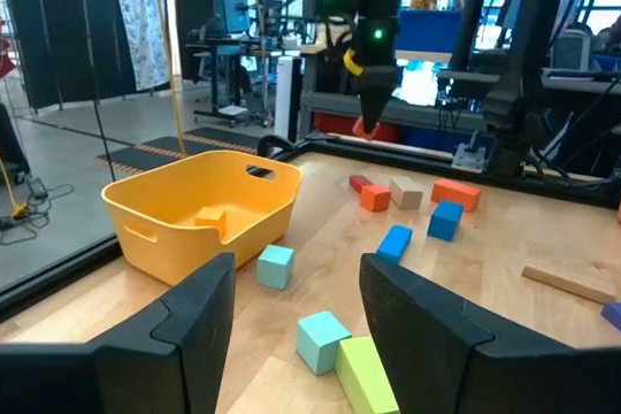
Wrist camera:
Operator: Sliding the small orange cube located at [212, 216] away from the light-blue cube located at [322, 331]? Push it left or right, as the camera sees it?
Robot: left
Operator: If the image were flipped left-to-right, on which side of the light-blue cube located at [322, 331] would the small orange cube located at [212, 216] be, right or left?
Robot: right
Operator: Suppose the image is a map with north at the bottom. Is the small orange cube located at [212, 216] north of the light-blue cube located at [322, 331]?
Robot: no
